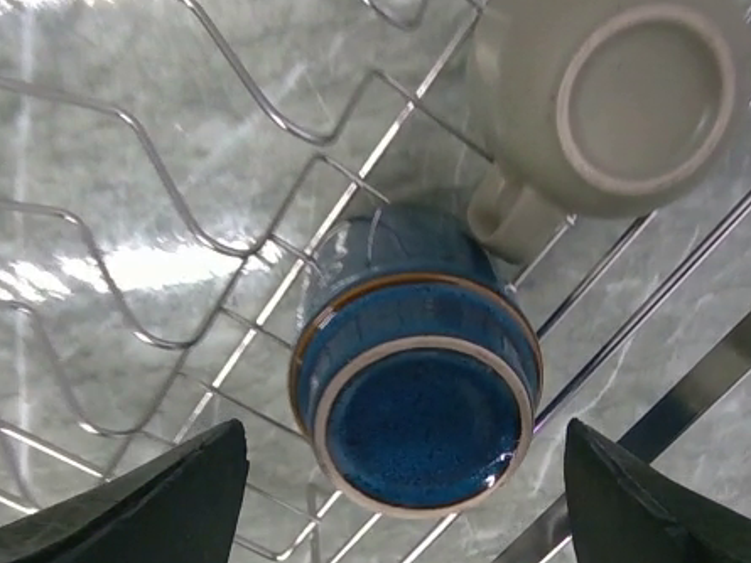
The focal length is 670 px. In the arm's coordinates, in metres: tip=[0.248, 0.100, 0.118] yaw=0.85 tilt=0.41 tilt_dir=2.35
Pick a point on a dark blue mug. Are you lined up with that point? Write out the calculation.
Dark blue mug: pixel (421, 385)
Spot straight below the gripper: (400, 430)
Offset right in the image ≈ 0.005 m
Offset up in the image ≈ 0.011 m
Image right, in the arm's axes = (cos(yaw), sin(yaw)) = (cos(0.85), sin(0.85)) = (0.660, 0.751)
Image up, in the arm's axes = (-sin(yaw), cos(yaw)) = (-0.751, 0.660)
Move = offset right * image right + offset up * image up = 0.005 * (0.660, 0.751) + 0.011 * (-0.751, 0.660) = (-0.005, 0.011) m
Target = tip + move = (0.248, 0.100) + (-0.005, 0.011) = (0.243, 0.111) m
Distance to move = sqrt((-0.005)^2 + 0.011^2) = 0.012 m
Lined up (within 0.02 m)? 0.012 < 0.02, so yes
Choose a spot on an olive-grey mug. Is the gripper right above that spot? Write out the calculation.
Olive-grey mug: pixel (615, 91)
Spot straight below the gripper: (400, 430)
Offset right in the image ≈ 0.048 m
Offset up in the image ≈ 0.070 m
Image right, in the arm's axes = (cos(yaw), sin(yaw)) = (cos(0.85), sin(0.85)) = (0.660, 0.751)
Image up, in the arm's axes = (-sin(yaw), cos(yaw)) = (-0.751, 0.660)
Move = offset right * image right + offset up * image up = 0.048 * (0.660, 0.751) + 0.070 * (-0.751, 0.660) = (-0.021, 0.082) m
Target = tip + move = (0.248, 0.100) + (-0.021, 0.082) = (0.227, 0.182) m
Distance to move = sqrt((-0.021)^2 + 0.082^2) = 0.085 m
Lined up (within 0.02 m)? 0.085 >= 0.02, so no
